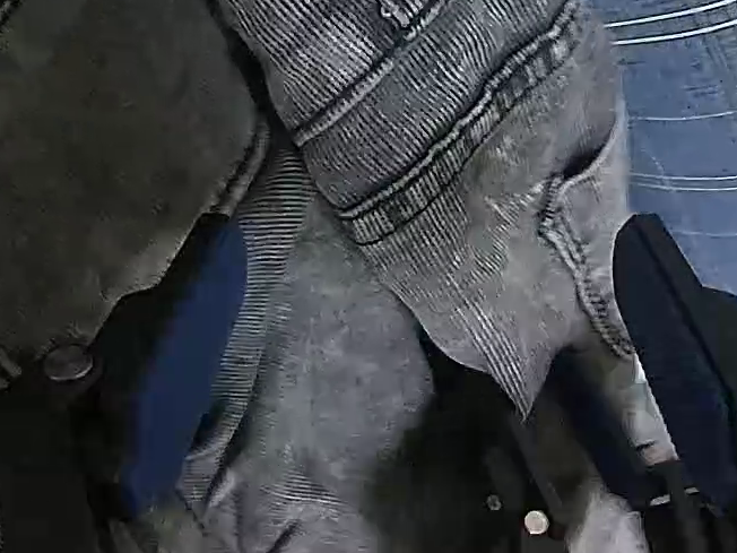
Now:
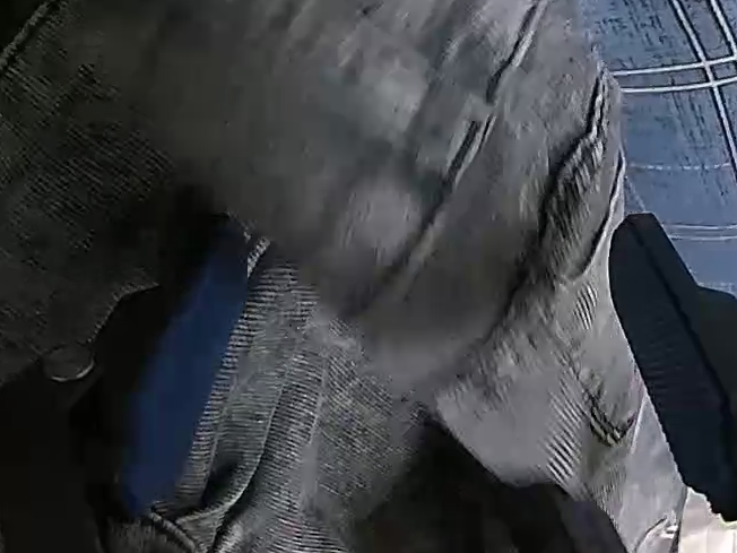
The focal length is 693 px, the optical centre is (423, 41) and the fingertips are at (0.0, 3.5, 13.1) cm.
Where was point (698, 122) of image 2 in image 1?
[695, 70]
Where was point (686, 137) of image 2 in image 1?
[686, 85]
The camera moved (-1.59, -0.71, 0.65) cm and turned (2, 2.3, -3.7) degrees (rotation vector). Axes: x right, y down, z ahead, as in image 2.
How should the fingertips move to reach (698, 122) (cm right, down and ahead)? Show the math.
Same point in image 1: (695, 70)
Lens distortion: significant, but it mostly cancels in the depth
Without the rotation = (695, 70) rotated by (-2, -2.3, 3.7) degrees = (661, 110)
Disparity in x = 661 − 698 = -37 px
Pixels from centre = 661 − 423 = 238 px
Depth = (focal length × move right − pixels from centre × move ahead) / disparity = (693 × (-1.59) − 238 × 0.65) / (-37) = (-1101.87 − 154.7) / (-37) = -1256.57 / (-37) = 34.0 cm
Right of the camera ≈ 14.3 cm
Down from the camera ≈ 4.3 cm
Offset = (right, down, depth) − fingertips = (14.3, 4.3, 34.0) − (0.0, 3.5, 13.1) = (14.3, 0.8, 20.9) cm
Is that point where the fingertips would close? no
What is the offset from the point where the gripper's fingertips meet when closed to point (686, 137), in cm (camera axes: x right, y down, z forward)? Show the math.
Same point in image 1: (686, 85)
Lens distortion: significant, but it mostly cancels in the depth
Without the rotation = (686, 85) rotated by (-2, -2.3, 3.7) degrees = (651, 124)
Disparity in x = 651 − 686 = -35 px
Pixels from centre = 651 − 423 = 228 px
Depth = (focal length × move right − pixels from centre × move ahead) / disparity = (693 × (-1.59) − 228 × 0.65) / (-35) = (-1101.87 − 148.2) / (-35) = -1250.07 / (-35) = 35.7 cm
Right of the camera ≈ 14.4 cm
Down from the camera ≈ 5.2 cm
Offset = (right, down, depth) − fingertips = (14.4, 5.2, 35.7) − (0.0, 3.5, 13.1) = (14.4, 1.7, 22.6) cm
Is that point where the fingertips would close? no
